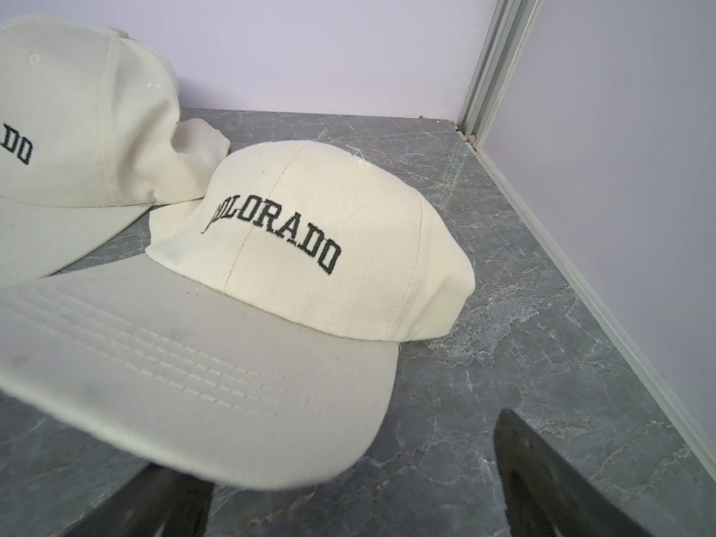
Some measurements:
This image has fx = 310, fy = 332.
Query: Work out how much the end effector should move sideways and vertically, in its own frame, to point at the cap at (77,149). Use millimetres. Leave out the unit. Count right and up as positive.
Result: [-203, 53]
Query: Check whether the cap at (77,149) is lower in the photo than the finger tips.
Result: no
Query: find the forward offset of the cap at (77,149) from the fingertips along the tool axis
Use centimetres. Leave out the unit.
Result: 16.5
